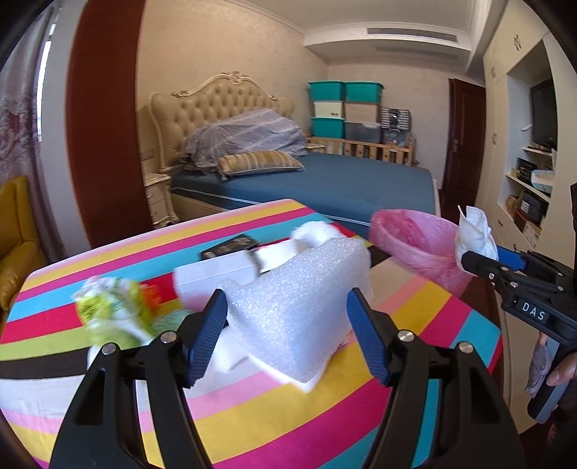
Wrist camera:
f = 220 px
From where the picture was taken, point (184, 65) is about 1.5 m away.
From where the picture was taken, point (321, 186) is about 1.2 m away.
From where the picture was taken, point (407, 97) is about 3.0 m away.
